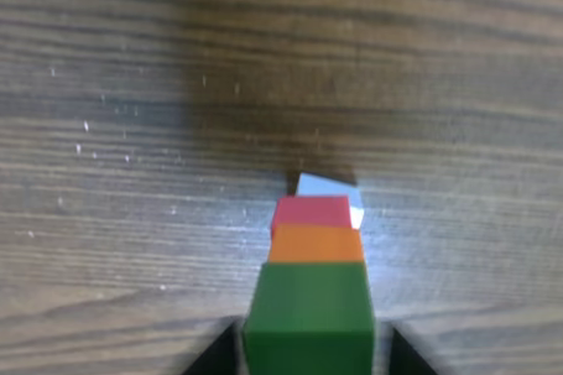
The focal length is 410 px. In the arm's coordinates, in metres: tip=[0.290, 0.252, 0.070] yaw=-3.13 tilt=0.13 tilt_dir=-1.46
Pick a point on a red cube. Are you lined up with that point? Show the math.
Red cube: at (312, 215)
Spot straight below the gripper: (311, 341)
Offset right in the image ≈ -0.001 m
Offset up in the image ≈ 0.018 m
Image right, in the arm's axes = (cos(yaw), sin(yaw)) = (cos(-3.13), sin(-3.13)) = (-1.000, -0.012)
Image up, in the arm's axes = (-sin(yaw), cos(yaw)) = (0.012, -1.000)
Move = offset right × image right + offset up × image up = -0.001 × (-1.000, -0.012) + 0.018 × (0.012, -1.000) = (0.001, -0.018) m
Target = tip + move = (0.290, 0.252) + (0.001, -0.018) = (0.291, 0.234) m
Distance to move = √(0.001² + (-0.018)²) = 0.018 m
Lined up (within 0.02 m)? 0.018 < 0.02, so yes
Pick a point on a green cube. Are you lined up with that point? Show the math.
Green cube: at (309, 324)
Spot straight below the gripper: (311, 341)
Offset right in the image ≈ 0.000 m
Offset up in the image ≈ 0.015 m
Image right, in the arm's axes = (cos(yaw), sin(yaw)) = (cos(-3.13), sin(-3.13)) = (-1.000, -0.012)
Image up, in the arm's axes = (-sin(yaw), cos(yaw)) = (0.012, -1.000)
Move = offset right × image right + offset up × image up = 0.000 × (-1.000, -0.012) + 0.015 × (0.012, -1.000) = (0.000, -0.015) m
Target = tip + move = (0.290, 0.252) + (0.000, -0.015) = (0.290, 0.237) m
Distance to move = √(0.000² + (-0.015)²) = 0.015 m
Lined up (within 0.02 m)? 0.015 < 0.02, so yes
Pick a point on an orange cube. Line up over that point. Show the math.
Orange cube: at (314, 244)
Spot straight below the gripper: (311, 341)
Offset right in the image ≈ 0.000 m
Offset up in the image ≈ 0.017 m
Image right, in the arm's axes = (cos(yaw), sin(yaw)) = (cos(-3.13), sin(-3.13)) = (-1.000, -0.012)
Image up, in the arm's axes = (-sin(yaw), cos(yaw)) = (0.012, -1.000)
Move = offset right × image right + offset up × image up = 0.000 × (-1.000, -0.012) + 0.017 × (0.012, -1.000) = (0.000, -0.017) m
Target = tip + move = (0.290, 0.252) + (0.000, -0.017) = (0.290, 0.235) m
Distance to move = √(0.000² + (-0.017)²) = 0.017 m
Lined up before the move (within 0.02 m)? 0.017 < 0.02, so yes
